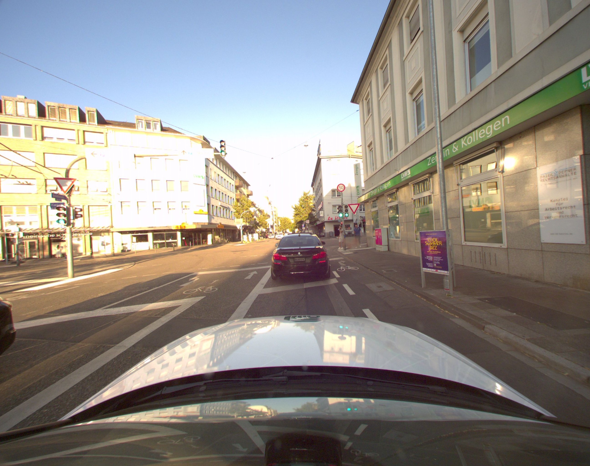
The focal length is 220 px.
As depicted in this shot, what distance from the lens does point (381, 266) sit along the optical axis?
7.98m

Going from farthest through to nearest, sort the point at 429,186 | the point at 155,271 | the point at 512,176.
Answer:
the point at 155,271, the point at 429,186, the point at 512,176

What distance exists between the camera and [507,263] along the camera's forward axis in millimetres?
5440

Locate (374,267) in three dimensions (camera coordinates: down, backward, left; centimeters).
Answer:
(125, -790, -268)

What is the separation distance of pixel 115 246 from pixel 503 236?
1476 inches

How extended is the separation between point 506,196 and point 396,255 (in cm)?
525

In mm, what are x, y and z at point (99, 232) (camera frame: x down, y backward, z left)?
(76, -29578, 26775)

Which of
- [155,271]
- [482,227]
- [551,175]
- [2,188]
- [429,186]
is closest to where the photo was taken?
[551,175]

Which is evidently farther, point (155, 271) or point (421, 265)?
point (155, 271)

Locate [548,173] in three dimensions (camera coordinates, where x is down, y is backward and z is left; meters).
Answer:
(-1.14, -4.39, -4.96)

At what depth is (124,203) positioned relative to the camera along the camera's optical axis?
1167 inches

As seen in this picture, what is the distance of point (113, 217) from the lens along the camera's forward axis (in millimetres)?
28963

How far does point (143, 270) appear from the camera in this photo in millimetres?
10802

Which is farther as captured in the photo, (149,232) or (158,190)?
(158,190)

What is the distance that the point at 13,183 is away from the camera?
25480mm

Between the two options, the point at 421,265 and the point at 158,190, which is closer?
the point at 421,265

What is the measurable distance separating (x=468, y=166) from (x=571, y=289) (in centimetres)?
417

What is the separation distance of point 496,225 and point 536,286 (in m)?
1.84

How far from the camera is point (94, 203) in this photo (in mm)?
28274

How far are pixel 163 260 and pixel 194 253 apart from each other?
423 cm

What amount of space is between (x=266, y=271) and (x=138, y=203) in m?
30.4

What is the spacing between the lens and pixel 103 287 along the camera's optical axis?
7.40 meters

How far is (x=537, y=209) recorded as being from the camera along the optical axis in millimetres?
4636
